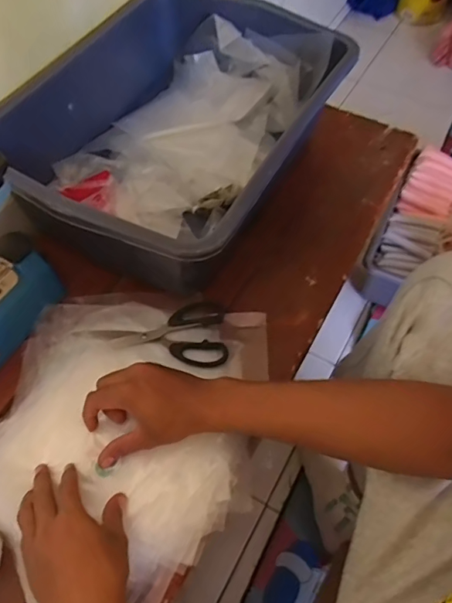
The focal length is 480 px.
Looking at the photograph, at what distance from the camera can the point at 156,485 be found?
49.2 centimetres

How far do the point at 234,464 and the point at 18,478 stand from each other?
23.6 centimetres

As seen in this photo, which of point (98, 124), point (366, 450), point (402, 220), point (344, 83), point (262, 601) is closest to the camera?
point (366, 450)

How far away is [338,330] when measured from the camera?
98.1 centimetres

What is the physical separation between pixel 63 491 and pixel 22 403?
0.479 ft

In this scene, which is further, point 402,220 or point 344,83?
point 344,83

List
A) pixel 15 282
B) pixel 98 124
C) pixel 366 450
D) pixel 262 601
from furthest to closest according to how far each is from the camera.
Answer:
pixel 98 124 > pixel 262 601 > pixel 15 282 > pixel 366 450

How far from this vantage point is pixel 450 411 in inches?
16.49

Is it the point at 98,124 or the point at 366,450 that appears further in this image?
the point at 98,124

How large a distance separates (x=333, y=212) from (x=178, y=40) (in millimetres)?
421

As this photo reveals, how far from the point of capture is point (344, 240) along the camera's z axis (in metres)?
0.734

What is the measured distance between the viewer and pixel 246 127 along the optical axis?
84.6 centimetres

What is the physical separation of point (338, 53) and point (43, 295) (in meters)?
0.555

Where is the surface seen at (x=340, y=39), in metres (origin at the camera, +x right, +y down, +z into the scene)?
(0.164, -0.380, 0.744)

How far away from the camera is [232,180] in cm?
75.2

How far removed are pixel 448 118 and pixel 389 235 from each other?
0.650 metres

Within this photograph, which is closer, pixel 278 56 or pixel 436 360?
pixel 436 360

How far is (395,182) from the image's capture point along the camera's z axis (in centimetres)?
80.8

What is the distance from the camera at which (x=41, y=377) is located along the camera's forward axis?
56.3 centimetres

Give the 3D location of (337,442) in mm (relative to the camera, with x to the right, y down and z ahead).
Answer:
(103, 132, 447)

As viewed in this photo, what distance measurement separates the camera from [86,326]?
61.2 cm

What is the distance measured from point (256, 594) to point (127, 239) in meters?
0.566

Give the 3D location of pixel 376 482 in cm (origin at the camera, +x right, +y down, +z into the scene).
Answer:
(16.0, 19.3, 51.2)
